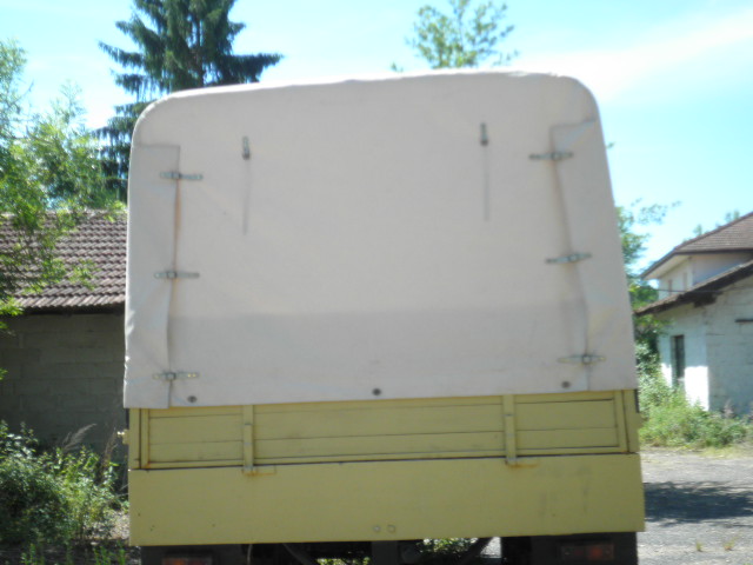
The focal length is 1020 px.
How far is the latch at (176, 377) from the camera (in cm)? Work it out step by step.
Opposite edges: (153, 376), (199, 376)
Actual span: about 21.5 cm
Span in pixels = 199 - 153 = 46 px
Depth = focal length * actual span / span in pixels = 1020 * 21.5 / 46 = 476.7 cm
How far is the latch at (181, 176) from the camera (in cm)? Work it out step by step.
Opposite edges: (160, 173), (202, 178)
Actual span: about 20.5 cm
Span in pixels = sqrt((202 - 160)^2 + (178 - 173)^2) = 42 px
Depth = focal length * actual span / span in pixels = 1020 * 20.5 / 42 = 497.9 cm
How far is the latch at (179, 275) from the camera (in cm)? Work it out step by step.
Opposite edges: (154, 274), (200, 274)
Actual span: about 21.7 cm
Span in pixels = 200 - 154 = 46 px
Depth = focal length * actual span / span in pixels = 1020 * 21.7 / 46 = 481.2 cm
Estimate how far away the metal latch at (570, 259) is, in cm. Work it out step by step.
Opposite edges: (544, 261), (591, 255)
Actual span: about 22.1 cm
Span in pixels = sqrt((591 - 544)^2 + (261 - 255)^2) = 47 px
Depth = focal length * actual span / span in pixels = 1020 * 22.1 / 47 = 479.6 cm
